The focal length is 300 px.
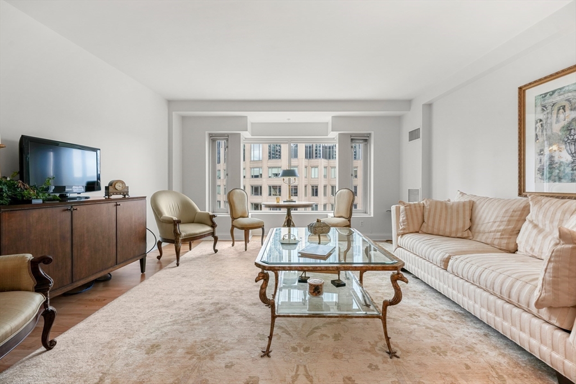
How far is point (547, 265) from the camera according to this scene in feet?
5.12

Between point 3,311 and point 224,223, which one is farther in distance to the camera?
point 224,223

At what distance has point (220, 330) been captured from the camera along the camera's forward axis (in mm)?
2090

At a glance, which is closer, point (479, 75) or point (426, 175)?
point (479, 75)

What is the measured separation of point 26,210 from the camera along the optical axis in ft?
6.71

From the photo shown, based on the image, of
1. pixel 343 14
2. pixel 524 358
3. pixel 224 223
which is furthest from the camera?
pixel 224 223

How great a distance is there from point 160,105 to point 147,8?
108 inches

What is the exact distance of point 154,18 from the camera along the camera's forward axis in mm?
2641

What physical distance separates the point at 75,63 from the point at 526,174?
4829 mm

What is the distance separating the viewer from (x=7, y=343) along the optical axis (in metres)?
1.41

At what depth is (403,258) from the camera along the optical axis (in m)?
3.35

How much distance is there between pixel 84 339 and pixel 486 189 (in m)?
4.22

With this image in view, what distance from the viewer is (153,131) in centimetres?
481

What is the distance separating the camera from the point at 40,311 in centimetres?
171

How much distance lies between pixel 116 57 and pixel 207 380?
11.8 ft

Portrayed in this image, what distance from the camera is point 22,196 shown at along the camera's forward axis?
214 centimetres

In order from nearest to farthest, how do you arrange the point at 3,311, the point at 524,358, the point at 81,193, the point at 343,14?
the point at 3,311 < the point at 524,358 < the point at 343,14 < the point at 81,193

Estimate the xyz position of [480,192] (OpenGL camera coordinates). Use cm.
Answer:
(240, -1, -370)

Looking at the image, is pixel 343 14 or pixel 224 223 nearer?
pixel 343 14

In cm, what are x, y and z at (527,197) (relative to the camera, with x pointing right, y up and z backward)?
(242, -5, -299)

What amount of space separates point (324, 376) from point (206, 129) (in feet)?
16.6

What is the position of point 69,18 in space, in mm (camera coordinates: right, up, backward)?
(-1951, 1552, -2645)

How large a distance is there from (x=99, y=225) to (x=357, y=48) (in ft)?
10.4
